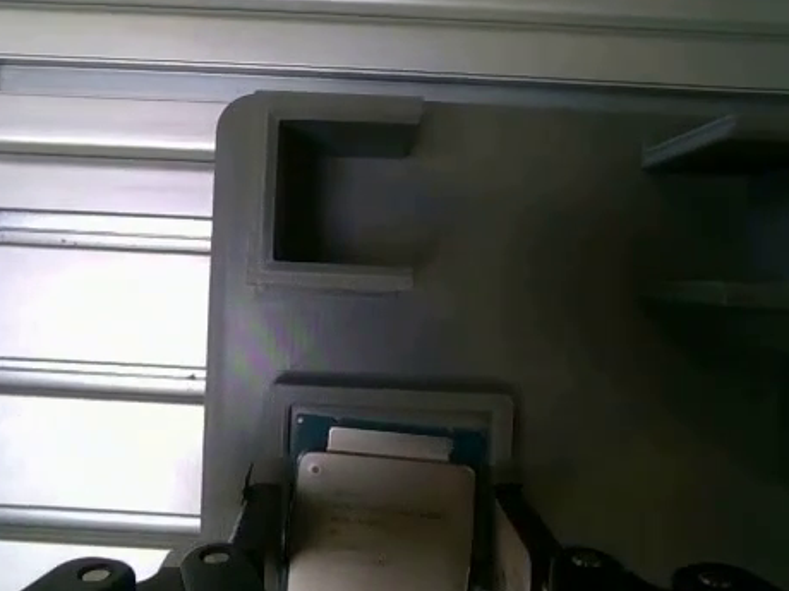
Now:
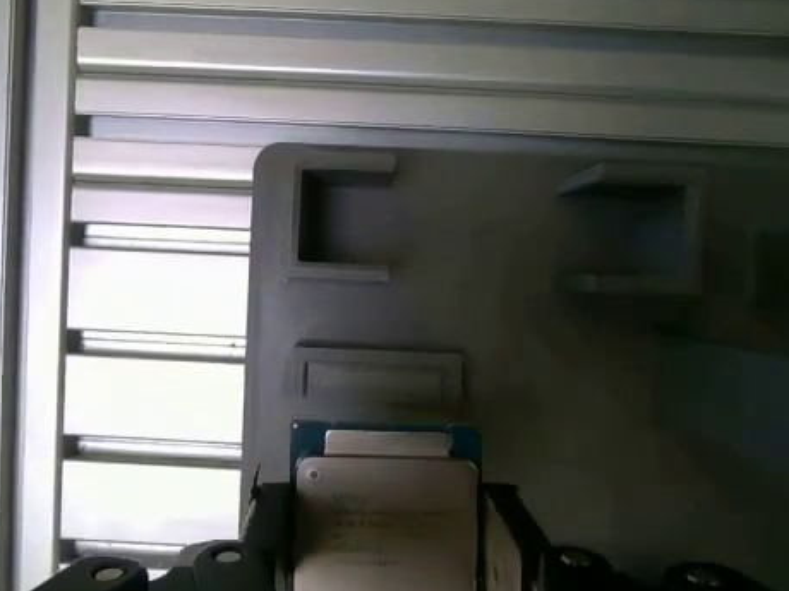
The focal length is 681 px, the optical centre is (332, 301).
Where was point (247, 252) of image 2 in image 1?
[209, 250]
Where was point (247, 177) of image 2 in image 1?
[208, 145]
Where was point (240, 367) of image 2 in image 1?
[199, 409]
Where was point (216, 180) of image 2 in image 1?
[166, 150]
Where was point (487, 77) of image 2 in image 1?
[546, 6]
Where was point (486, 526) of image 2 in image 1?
on the gripper
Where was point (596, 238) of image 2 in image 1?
[701, 231]
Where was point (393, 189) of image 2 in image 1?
[414, 161]
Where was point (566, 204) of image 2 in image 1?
[660, 183]
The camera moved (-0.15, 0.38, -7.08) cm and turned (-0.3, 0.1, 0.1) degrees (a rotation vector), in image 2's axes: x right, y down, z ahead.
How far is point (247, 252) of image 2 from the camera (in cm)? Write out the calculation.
Match in image 1: (209, 250)
Lens distortion: small
Corrected for the turn = (209, 250) rotated by (0.3, -0.1, -0.1) degrees = (208, 247)
Parallax in x = 208 - 247 = -39 px
Pixels from centre = 208 - 332 = -124 px
Depth = (focal length * move right - pixels from centre * move ahead) / parallax = (681 * (-0.15) - (-124) * (-7.08)) / (-39) = (-102.15 - 877.92) / (-39) = -980.07 / (-39) = 25.1 cm
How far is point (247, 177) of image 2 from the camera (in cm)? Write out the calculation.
Match in image 1: (208, 145)
Lens distortion: small
Corrected for the turn = (208, 145) rotated by (0.3, -0.1, -0.1) degrees = (206, 141)
Parallax in x = 206 - 247 = -41 px
Pixels from centre = 206 - 332 = -126 px
Depth = (focal length * move right - pixels from centre * move ahead) / parallax = (681 * (-0.15) - (-126) * (-7.08)) / (-41) = (-102.15 - 892.08) / (-41) = -994.23 / (-41) = 24.2 cm
